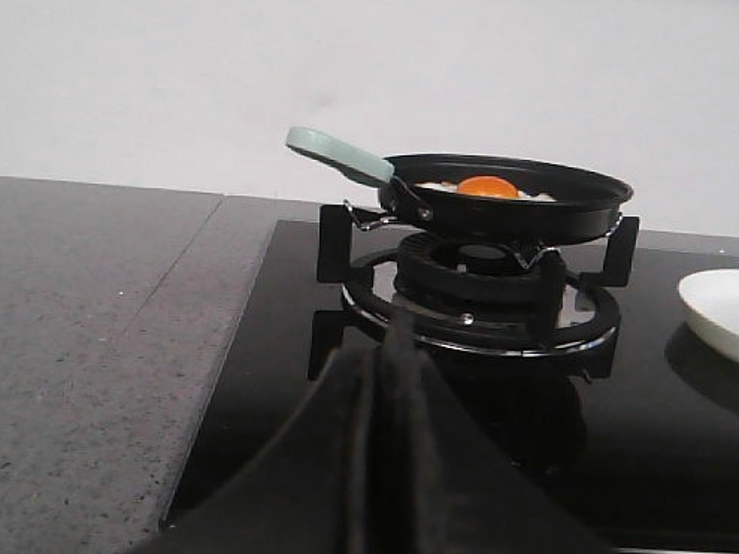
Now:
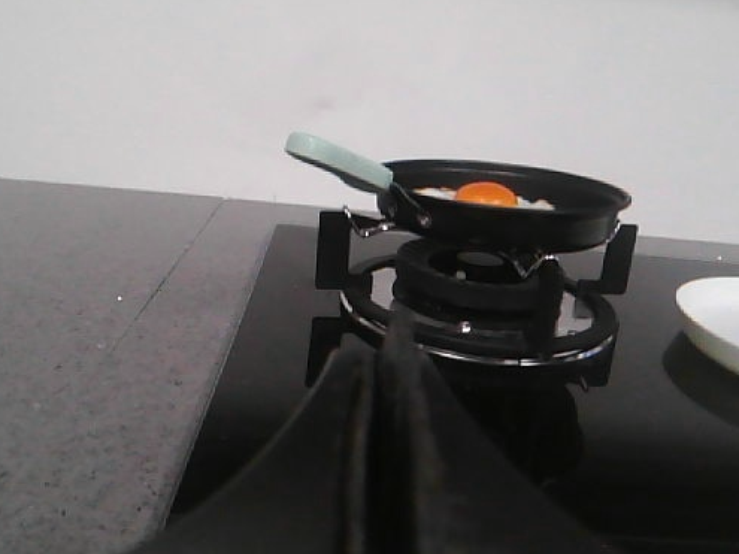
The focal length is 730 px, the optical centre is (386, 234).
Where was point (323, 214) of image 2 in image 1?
[323, 208]
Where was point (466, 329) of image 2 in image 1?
[468, 321]
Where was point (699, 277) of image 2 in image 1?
[701, 269]
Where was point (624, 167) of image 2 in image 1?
[624, 162]
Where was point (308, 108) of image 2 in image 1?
[308, 104]
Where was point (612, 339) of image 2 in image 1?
[615, 331]
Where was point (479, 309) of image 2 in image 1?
[481, 301]
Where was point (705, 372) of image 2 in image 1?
[708, 363]
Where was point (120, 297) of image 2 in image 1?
[121, 292]
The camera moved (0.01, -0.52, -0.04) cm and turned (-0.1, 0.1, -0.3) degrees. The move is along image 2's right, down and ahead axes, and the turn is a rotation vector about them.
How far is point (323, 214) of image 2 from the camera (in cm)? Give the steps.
In image 1: (323, 208)
Lens distortion: small
Corrected for the turn = (323, 208) rotated by (0.1, -0.1, 0.3) degrees = (322, 206)
Disparity in y = 206 - 214 = -8 px, too small to triangulate
Depth by eye ≈ 44.0 cm
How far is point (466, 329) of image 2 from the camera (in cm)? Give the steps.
In image 1: (468, 321)
Lens distortion: small
Corrected for the turn = (468, 321) rotated by (0.1, -0.1, 0.3) degrees = (466, 320)
Disparity in y = 320 - 329 = -9 px, too small to triangulate
Depth by eye ≈ 41.9 cm
